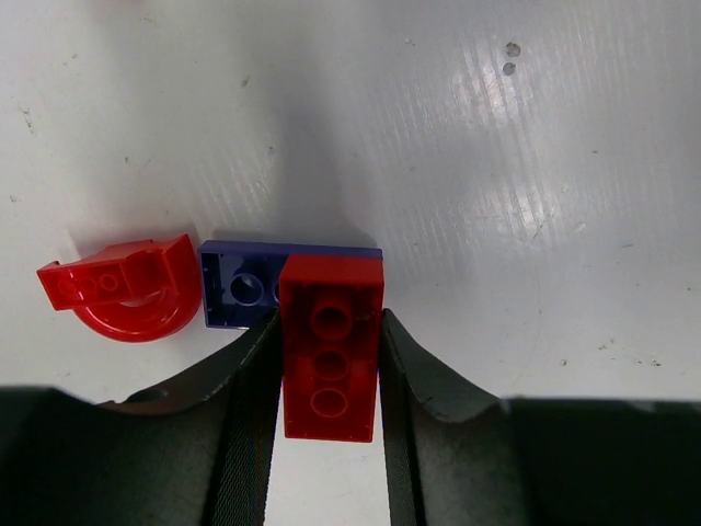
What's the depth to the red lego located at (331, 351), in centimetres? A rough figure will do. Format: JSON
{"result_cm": 14}
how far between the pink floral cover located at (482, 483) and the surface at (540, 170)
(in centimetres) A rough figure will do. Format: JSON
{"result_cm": null}
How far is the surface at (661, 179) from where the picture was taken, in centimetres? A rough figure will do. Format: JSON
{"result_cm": 14}
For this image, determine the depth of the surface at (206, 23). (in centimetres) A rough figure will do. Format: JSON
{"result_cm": 13}
